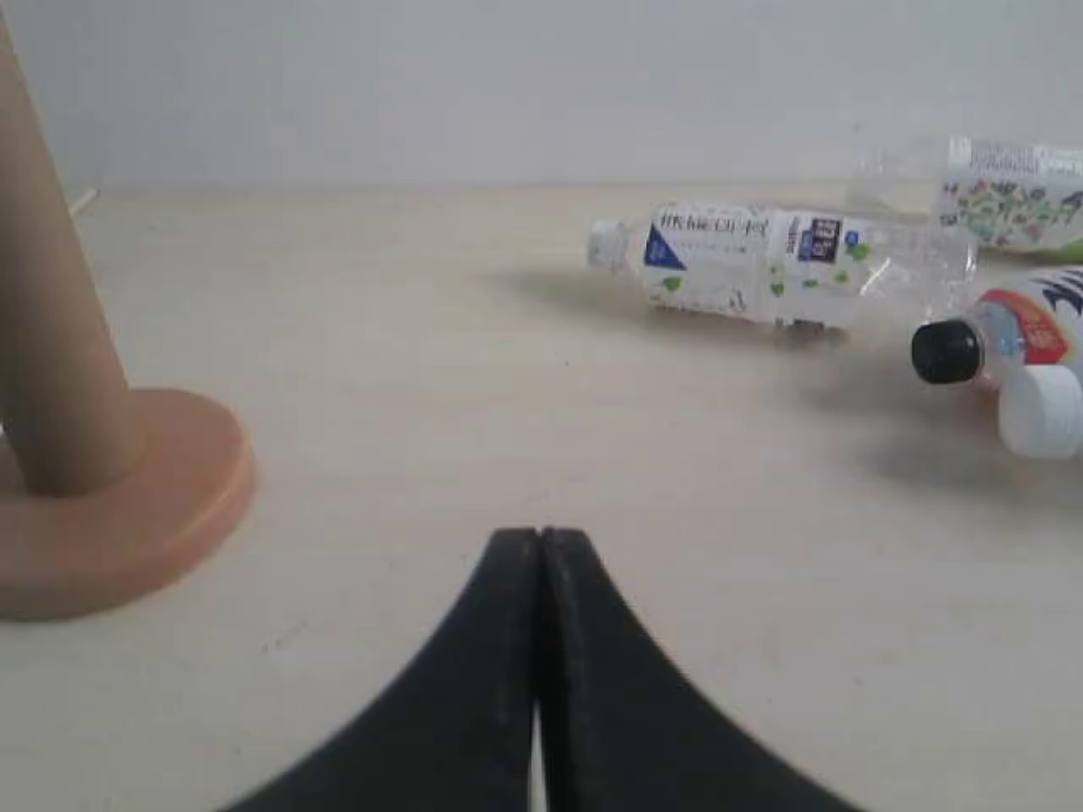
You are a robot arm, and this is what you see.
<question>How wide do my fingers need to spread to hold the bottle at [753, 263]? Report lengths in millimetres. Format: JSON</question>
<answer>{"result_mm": 63}</answer>
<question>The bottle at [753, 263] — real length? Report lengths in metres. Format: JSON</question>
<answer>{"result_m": 0.211}</answer>
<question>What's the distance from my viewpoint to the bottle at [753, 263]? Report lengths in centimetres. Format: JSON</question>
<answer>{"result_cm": 46.2}</answer>
